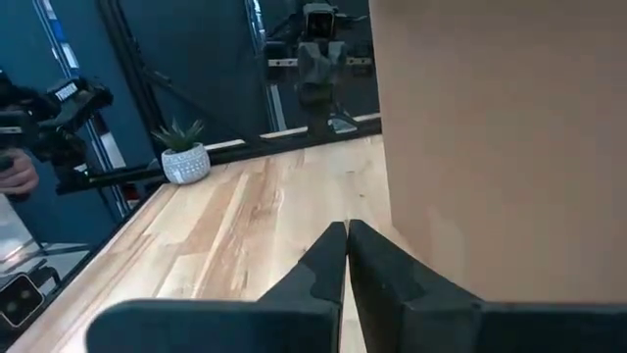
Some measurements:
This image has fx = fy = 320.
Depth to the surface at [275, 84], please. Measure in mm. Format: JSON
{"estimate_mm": 529}

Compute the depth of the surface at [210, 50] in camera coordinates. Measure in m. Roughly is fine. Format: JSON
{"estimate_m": 0.71}

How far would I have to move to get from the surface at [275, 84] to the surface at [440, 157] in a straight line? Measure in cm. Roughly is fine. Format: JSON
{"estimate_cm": 36}

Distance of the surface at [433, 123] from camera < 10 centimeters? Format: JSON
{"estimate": false}

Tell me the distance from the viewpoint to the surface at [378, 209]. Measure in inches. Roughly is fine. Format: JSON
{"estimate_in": 17}

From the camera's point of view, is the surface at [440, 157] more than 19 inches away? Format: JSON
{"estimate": false}

